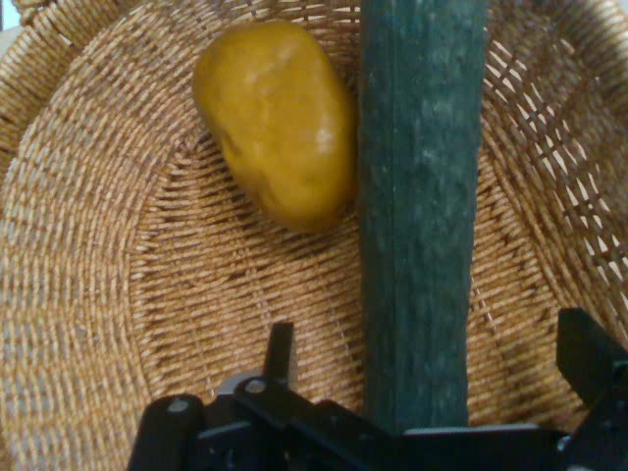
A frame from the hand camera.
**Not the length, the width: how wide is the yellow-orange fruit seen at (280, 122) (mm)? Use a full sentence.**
The span of the yellow-orange fruit seen at (280, 122) from edge to edge is 52 mm.

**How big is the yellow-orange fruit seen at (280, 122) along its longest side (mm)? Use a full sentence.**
Taking its longest dimension, the yellow-orange fruit seen at (280, 122) measures about 85 mm.

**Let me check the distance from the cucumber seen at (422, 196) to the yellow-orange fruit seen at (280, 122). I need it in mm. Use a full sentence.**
The estimated distance from the yellow-orange fruit seen at (280, 122) to the cucumber seen at (422, 196) is 63 mm.

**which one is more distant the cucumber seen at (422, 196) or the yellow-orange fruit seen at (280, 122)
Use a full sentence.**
For the cucumber seen at (422, 196) versus the yellow-orange fruit seen at (280, 122), the deeper object is the yellow-orange fruit.

